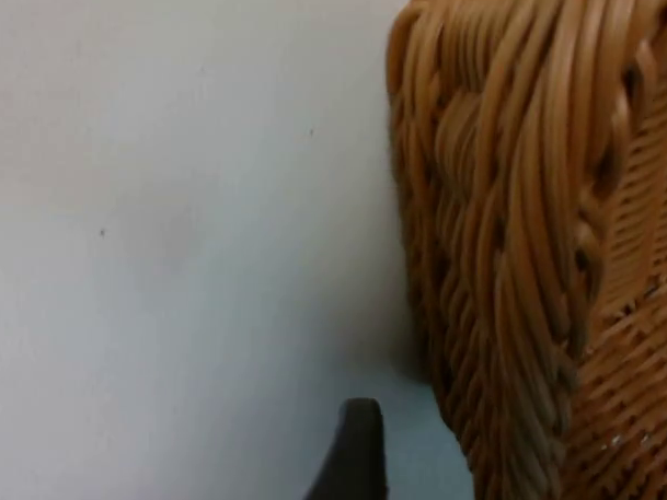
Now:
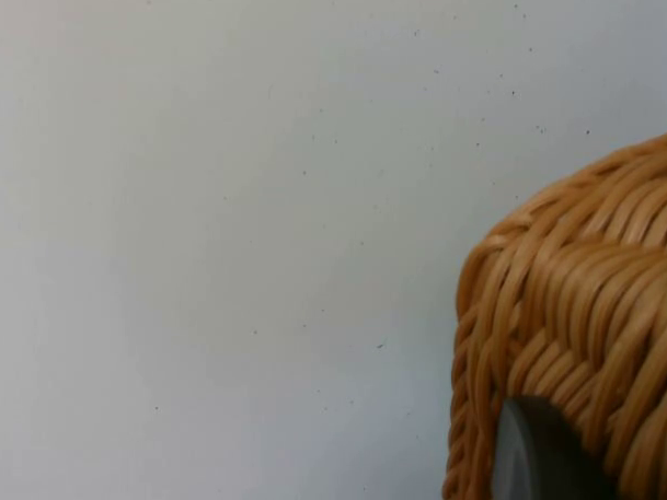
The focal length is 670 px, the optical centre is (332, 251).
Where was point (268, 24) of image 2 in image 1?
out of view
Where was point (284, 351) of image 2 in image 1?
[341, 186]
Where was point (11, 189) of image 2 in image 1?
out of view
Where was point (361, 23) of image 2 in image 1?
out of view
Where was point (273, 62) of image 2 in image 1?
out of view
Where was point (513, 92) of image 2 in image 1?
out of view
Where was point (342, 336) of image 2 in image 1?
hidden
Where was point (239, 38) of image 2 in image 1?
out of view
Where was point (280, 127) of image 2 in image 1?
out of view
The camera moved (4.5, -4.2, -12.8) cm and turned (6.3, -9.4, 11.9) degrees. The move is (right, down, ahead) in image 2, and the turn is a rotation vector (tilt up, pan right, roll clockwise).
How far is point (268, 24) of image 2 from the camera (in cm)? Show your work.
Match in image 1: out of view, so can't triangulate
Depth by eye ≈ 23.8 cm
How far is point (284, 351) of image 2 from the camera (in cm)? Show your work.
Match in image 1: (341, 186)
Lens distortion: small
Corrected for the turn = (341, 186) rotated by (-6.3, 9.4, -11.9) degrees = (445, 247)
Disparity in x = 445 - 284 = 161 px
Pixels from centre = 445 - 332 = 113 px
Depth = (focal length × move right - pixels from centre × move ahead) / disparity = (670 × 4.5 - 113 × (-12.8)) / 161 = (3015 - (-1446.4)) / 161 = 4461.4 / 161 = 27.7 cm
